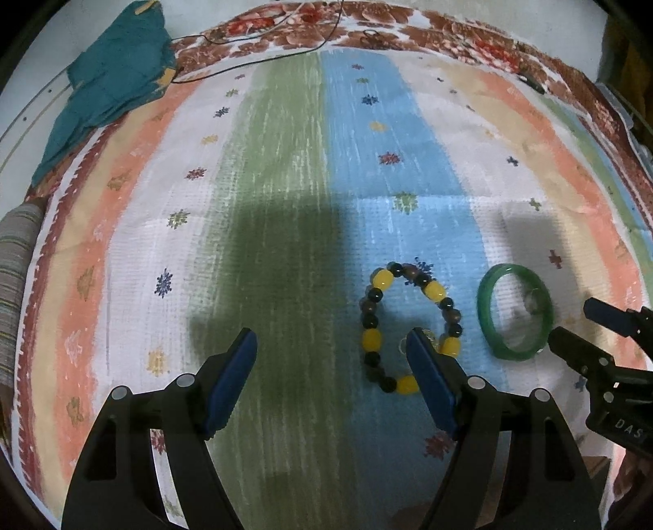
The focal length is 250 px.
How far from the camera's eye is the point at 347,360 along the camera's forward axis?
0.142 metres

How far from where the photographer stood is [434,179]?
19.7 centimetres

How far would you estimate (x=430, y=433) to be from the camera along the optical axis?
120mm

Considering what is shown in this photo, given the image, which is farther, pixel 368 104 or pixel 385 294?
pixel 368 104

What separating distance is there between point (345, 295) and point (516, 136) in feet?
1.059

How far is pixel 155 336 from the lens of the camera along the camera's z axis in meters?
0.143

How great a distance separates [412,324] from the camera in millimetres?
150

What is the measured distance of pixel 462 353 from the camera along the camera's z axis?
141 mm

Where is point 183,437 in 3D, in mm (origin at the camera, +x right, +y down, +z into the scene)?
(-39, 45, 47)

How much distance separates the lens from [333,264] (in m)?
0.168

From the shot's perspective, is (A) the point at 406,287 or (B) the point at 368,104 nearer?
(A) the point at 406,287

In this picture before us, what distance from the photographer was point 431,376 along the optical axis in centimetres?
8.2

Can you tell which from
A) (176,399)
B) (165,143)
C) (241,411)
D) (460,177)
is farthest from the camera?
(165,143)

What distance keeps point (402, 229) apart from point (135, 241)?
23.0cm

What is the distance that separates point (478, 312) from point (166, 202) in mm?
276

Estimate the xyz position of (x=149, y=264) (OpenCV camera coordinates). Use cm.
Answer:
(-14.8, -0.4, 16.7)

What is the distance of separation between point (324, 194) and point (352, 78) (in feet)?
0.768
